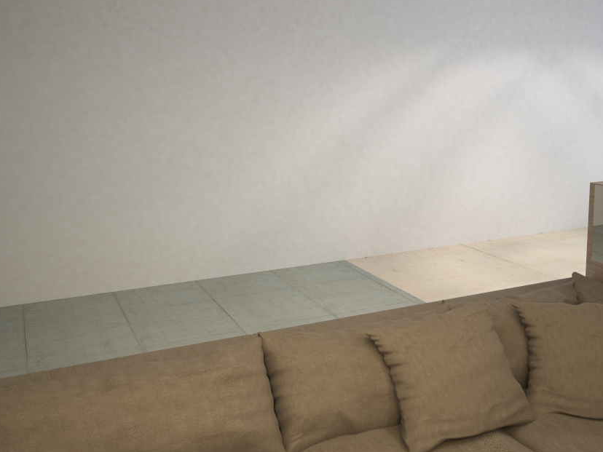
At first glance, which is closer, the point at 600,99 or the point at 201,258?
the point at 201,258

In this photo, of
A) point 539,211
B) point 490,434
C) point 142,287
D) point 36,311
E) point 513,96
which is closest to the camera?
point 490,434

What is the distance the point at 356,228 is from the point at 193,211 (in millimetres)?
1368

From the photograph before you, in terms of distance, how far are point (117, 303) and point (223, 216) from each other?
3.20 ft

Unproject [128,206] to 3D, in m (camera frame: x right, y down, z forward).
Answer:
(-1.20, -0.14, 4.44)

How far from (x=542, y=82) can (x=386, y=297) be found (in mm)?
2766

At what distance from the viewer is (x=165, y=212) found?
4.56 metres

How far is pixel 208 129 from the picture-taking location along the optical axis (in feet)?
15.0

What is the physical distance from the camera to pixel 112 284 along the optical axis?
14.8 feet

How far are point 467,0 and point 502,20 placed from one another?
1.33ft

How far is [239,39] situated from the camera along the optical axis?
4.52 m

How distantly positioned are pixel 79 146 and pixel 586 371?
335cm

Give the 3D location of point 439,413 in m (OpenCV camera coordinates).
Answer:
(0.39, 0.53, 1.90)

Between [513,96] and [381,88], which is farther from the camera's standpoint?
[513,96]

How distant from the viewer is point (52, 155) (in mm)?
4164

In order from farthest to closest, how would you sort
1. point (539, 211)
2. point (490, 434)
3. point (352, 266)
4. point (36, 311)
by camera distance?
point (539, 211)
point (352, 266)
point (36, 311)
point (490, 434)

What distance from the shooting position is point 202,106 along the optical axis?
451 centimetres

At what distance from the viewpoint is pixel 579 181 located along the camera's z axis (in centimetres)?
616

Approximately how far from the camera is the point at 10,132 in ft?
13.2

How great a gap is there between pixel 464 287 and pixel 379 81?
174 centimetres

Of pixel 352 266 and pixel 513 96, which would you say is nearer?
pixel 352 266

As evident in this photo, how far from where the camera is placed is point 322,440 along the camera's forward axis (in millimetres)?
1935

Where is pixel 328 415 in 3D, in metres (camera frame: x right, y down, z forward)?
(0.08, 0.54, 1.92)
